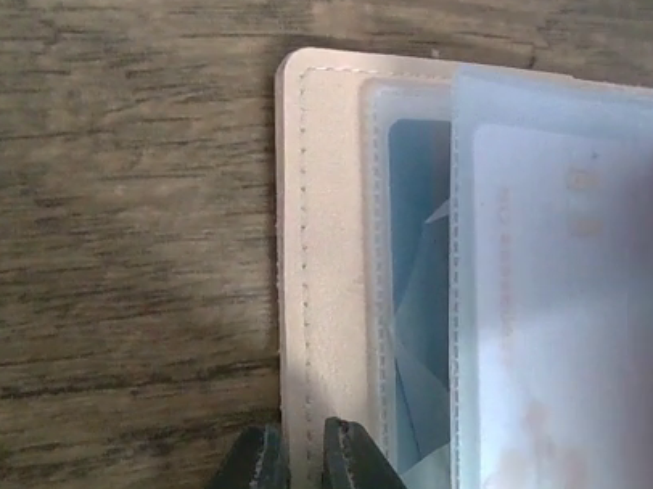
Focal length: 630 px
The point at (172, 306) lies at roughly ninety-two millimetres from the camera.
By my estimate, the point at (164, 137) is ninety-one millimetres from the camera.
The point at (489, 290) has a depth from the camera of one hundred one millimetres.
The distance between the lens and the point at (65, 171) is eighty-five millimetres.
The estimated depth of the point at (311, 57) from the camera is ninety-nine millimetres.
The z-distance from the camera to the point at (344, 275) is one hundred two millimetres.
In this image, the depth of the point at (472, 420) is roughly one hundred one millimetres.
